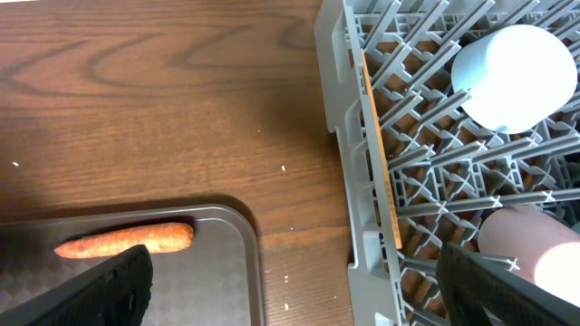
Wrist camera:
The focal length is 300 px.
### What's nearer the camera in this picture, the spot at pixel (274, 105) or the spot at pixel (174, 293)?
the spot at pixel (174, 293)

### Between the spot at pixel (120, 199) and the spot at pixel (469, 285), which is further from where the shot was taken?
the spot at pixel (120, 199)

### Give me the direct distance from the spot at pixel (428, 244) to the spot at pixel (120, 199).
0.344 m

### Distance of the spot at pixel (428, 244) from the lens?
0.329 m

